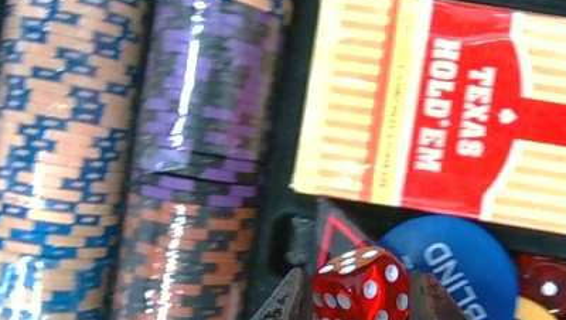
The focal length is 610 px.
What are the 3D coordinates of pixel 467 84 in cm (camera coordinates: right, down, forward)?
(5.6, -2.3, 18.1)

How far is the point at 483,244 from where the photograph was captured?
17.7cm

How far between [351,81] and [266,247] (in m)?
0.059

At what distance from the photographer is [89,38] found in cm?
19.0

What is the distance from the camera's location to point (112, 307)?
0.636 feet

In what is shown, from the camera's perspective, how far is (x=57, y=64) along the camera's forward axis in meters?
0.189

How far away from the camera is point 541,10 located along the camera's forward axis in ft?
0.597

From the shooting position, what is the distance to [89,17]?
190 mm

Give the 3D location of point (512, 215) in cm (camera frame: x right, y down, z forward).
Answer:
(7.0, 1.7, 17.8)

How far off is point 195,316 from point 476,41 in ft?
0.383

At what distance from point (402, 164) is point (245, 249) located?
55 millimetres

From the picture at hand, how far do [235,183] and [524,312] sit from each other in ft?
0.311

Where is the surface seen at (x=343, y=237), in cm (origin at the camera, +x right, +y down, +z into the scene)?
(1.9, 2.4, 18.6)

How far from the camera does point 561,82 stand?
17.5 centimetres

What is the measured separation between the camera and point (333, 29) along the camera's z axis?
0.191 metres

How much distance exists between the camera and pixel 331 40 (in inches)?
7.50

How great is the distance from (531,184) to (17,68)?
15.4 cm

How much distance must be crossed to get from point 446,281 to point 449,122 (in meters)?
0.048
